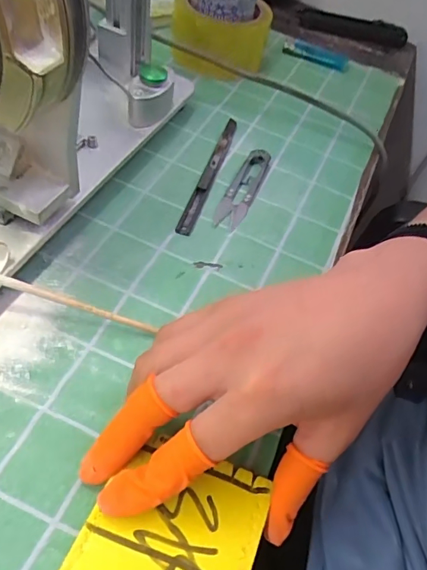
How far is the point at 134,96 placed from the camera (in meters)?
0.390

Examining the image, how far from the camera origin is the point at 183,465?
202 mm

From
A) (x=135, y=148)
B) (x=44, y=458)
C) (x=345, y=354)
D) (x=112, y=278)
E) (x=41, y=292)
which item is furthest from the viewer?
(x=135, y=148)

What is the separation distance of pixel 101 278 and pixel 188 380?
0.140m

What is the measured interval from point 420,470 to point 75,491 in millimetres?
222

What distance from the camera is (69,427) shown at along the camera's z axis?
0.251 m

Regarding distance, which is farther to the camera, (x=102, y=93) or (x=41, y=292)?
(x=102, y=93)

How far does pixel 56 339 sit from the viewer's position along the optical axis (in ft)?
0.950

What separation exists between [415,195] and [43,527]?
68.0 cm

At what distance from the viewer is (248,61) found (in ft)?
1.652

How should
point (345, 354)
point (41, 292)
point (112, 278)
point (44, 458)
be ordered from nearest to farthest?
1. point (345, 354)
2. point (44, 458)
3. point (41, 292)
4. point (112, 278)

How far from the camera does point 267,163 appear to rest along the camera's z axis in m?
0.428

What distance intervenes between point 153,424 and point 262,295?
8.3cm

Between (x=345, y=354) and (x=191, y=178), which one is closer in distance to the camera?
(x=345, y=354)

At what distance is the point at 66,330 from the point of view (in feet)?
0.966

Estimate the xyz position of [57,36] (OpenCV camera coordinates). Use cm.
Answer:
(-7.0, -11.0, 22.6)

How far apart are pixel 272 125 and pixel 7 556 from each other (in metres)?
0.414

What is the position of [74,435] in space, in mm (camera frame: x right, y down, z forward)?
(-75, 81, 249)

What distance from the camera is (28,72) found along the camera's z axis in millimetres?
217

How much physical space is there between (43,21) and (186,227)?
0.564 ft

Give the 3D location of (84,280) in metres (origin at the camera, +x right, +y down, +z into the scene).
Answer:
(-0.087, -0.002, 0.321)

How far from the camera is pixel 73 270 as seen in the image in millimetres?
326

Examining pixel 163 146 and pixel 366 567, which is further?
pixel 163 146
